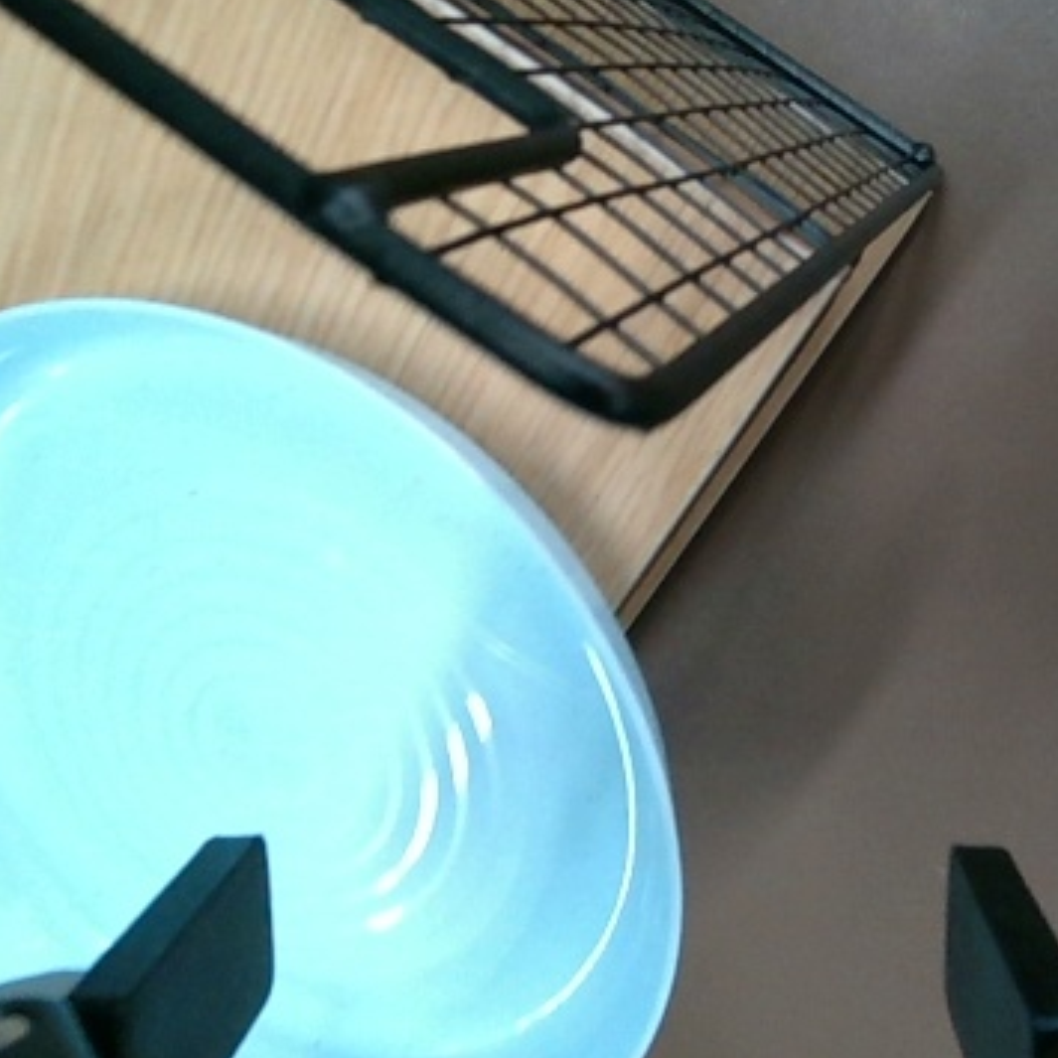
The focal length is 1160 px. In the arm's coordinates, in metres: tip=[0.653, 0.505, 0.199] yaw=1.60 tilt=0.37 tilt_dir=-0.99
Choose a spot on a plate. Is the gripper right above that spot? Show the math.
Plate: at (162, 582)
Going straight down, the gripper lands at: (673, 779)
Error right in the image ≈ -0.108 m
Error up in the image ≈ 0.017 m
Image right, in the arm's axes = (cos(yaw), sin(yaw)) = (cos(1.60), sin(1.60)) = (-0.029, 1.000)
Image up, in the arm's axes = (-sin(yaw), cos(yaw)) = (-1.000, -0.029)
Move = error right · image right + error up · image up = -0.108 · (-0.029, 1.000) + 0.017 · (-1.000, -0.029) = (-0.014, -0.108) m
Target = tip + move = (0.653, 0.505) + (-0.014, -0.108) = (0.639, 0.397) m
Distance to move = √((-0.014)² + (-0.108)²) = 0.109 m
Lined up (within 0.02 m)? 0.109 ≥ 0.02, so no
